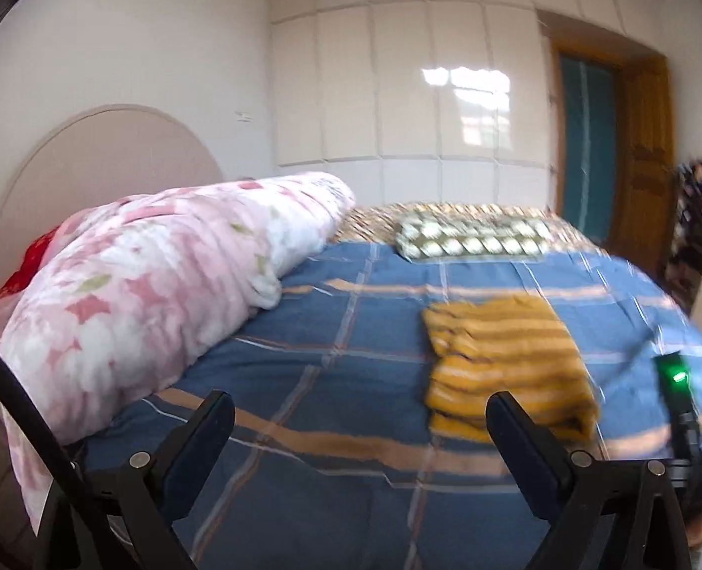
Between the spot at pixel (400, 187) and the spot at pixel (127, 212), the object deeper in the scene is the spot at pixel (400, 187).
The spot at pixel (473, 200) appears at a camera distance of 6.8 feet.
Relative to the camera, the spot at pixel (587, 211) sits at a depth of 8.2 feet.
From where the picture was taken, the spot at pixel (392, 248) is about 2.8 feet away.
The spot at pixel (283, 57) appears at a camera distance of 6.2 feet.
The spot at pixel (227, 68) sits 4.9 feet from the camera.
